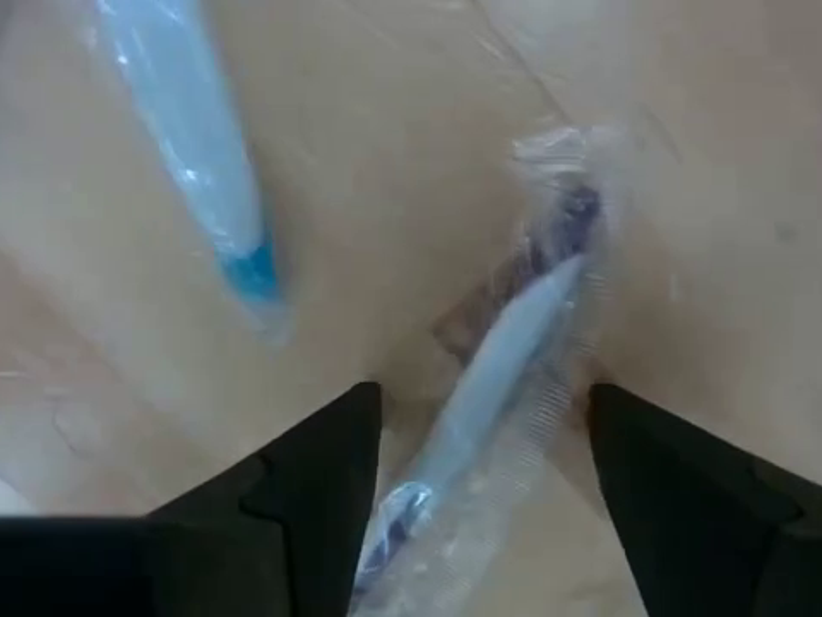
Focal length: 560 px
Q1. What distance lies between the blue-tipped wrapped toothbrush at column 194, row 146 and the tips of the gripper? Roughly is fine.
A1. ~7 centimetres

